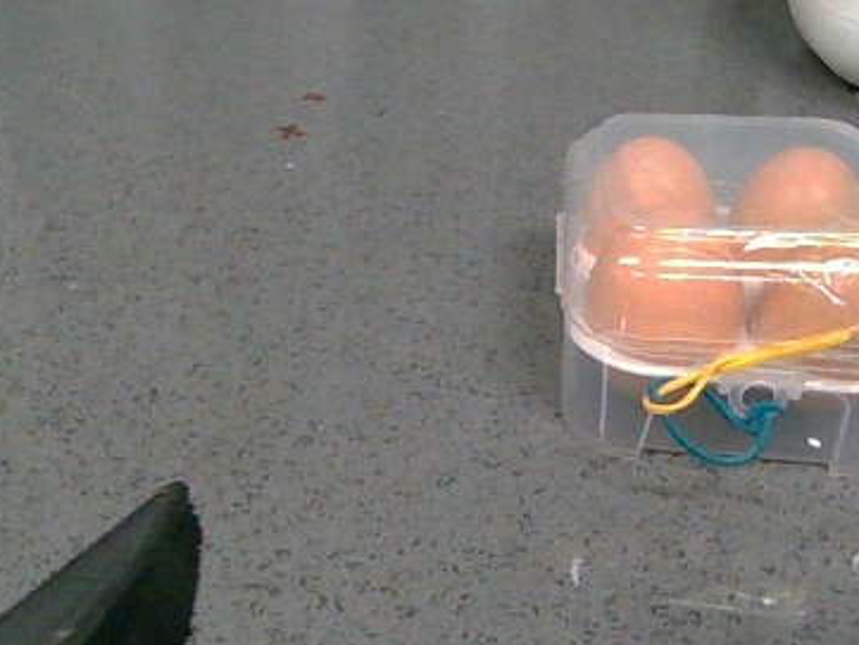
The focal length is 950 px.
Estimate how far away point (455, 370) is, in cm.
28.9
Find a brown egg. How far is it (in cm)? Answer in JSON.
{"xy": [665, 291], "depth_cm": 23.7}
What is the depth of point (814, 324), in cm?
23.8
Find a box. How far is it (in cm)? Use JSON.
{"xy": [755, 274], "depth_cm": 24.3}
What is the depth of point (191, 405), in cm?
26.9
